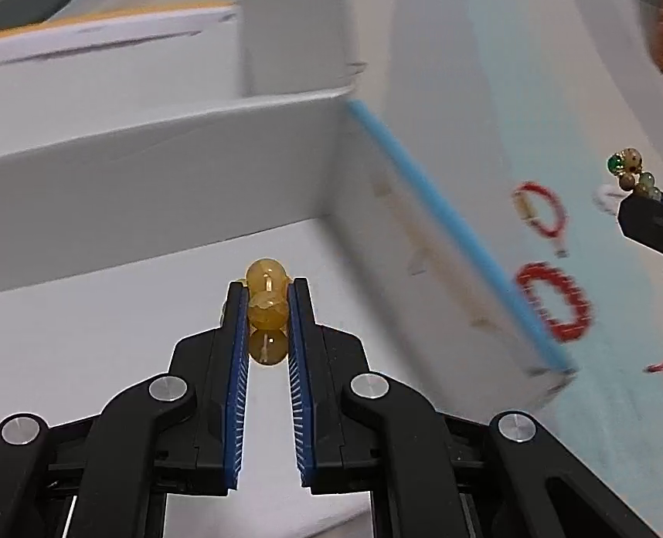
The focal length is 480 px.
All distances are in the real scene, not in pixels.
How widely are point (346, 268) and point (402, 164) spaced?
0.11m

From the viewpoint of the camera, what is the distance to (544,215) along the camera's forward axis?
44.8cm

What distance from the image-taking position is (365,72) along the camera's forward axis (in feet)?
1.94

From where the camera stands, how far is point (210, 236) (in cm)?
35.6

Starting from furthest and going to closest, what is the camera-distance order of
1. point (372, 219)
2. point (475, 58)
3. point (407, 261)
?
point (475, 58) → point (372, 219) → point (407, 261)

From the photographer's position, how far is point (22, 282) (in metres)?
0.30

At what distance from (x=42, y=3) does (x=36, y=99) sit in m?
0.47

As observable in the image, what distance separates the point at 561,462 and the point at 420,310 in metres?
0.24

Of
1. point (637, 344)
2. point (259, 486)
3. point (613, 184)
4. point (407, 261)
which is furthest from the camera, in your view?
point (613, 184)

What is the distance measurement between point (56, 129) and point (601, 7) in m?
1.22

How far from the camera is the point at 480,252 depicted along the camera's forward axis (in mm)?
244

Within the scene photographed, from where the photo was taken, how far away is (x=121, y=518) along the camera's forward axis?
53 mm

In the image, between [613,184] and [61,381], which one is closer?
[61,381]

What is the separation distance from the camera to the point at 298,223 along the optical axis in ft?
1.28

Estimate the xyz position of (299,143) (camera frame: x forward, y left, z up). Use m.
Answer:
(0.324, 0.022, 0.087)

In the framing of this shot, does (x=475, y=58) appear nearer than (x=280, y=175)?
No

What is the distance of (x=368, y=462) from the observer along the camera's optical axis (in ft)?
0.24

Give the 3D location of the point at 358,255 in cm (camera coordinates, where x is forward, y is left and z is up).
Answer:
(36.9, -2.1, 1.0)

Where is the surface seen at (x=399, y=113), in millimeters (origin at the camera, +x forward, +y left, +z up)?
(533, -82, 179)

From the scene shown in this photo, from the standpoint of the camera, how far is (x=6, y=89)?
0.38 m

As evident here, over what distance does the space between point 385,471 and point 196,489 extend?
0.098 feet

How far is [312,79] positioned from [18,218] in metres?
0.25

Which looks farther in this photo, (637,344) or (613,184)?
(613,184)
